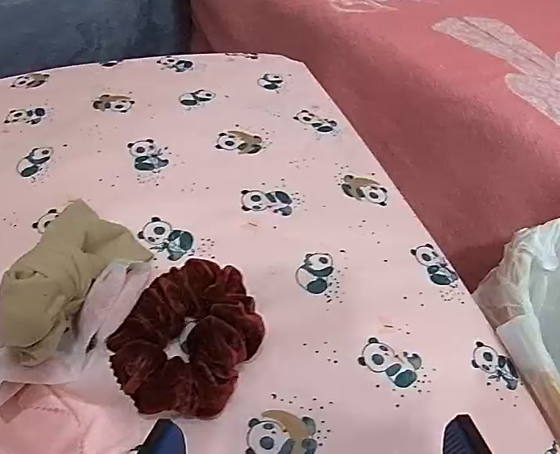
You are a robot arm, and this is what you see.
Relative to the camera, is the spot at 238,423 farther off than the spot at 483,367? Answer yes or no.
No.

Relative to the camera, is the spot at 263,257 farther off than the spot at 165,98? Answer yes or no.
No.

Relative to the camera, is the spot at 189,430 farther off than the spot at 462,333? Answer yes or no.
No.

